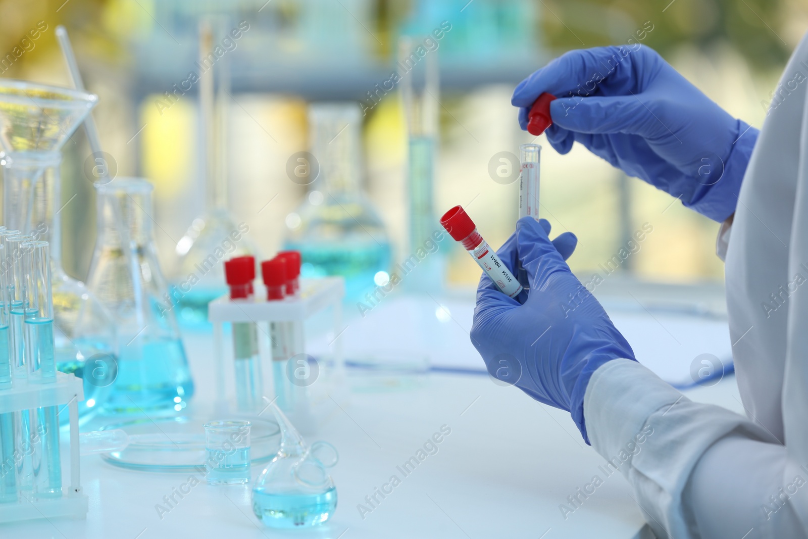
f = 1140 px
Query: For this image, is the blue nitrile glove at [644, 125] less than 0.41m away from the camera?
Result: no
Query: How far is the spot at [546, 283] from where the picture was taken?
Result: 0.70m
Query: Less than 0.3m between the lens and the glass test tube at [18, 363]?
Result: no
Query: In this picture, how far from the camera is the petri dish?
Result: 0.71m
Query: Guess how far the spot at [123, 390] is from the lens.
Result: 0.78m
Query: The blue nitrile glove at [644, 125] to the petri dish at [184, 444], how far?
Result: 0.39m
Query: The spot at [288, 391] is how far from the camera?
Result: 0.75m
